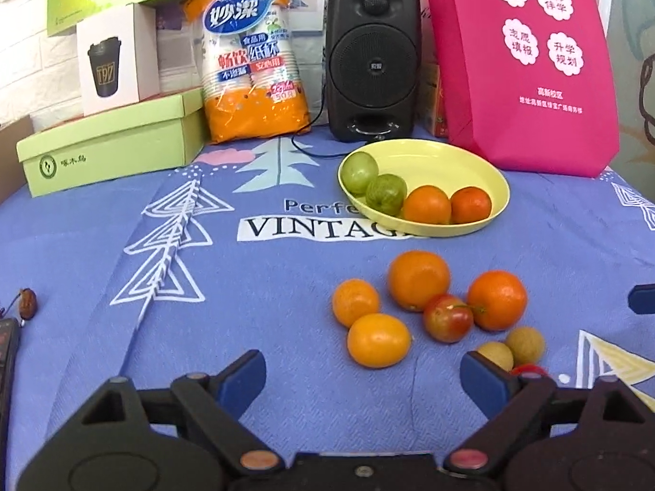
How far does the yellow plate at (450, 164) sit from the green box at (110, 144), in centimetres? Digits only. 44.3
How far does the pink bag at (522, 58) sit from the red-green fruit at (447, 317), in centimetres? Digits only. 40.6
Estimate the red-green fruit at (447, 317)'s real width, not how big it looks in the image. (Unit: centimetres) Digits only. 3.0
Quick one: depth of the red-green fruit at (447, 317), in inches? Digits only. 8.3
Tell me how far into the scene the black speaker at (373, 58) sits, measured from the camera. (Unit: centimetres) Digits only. 40.8
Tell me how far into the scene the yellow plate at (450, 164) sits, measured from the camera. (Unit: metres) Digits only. 0.426
